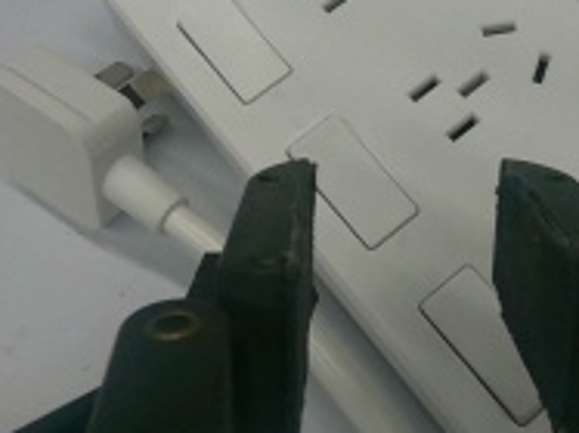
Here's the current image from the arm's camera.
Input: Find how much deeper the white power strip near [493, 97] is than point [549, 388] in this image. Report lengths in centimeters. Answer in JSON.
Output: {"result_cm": 6.3}
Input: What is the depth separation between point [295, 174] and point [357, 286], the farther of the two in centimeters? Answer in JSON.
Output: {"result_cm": 3.9}
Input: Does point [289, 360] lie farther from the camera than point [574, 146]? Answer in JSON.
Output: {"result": false}
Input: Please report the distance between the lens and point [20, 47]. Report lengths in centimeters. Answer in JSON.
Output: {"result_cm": 19.7}
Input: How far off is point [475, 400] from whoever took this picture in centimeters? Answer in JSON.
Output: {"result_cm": 12.6}
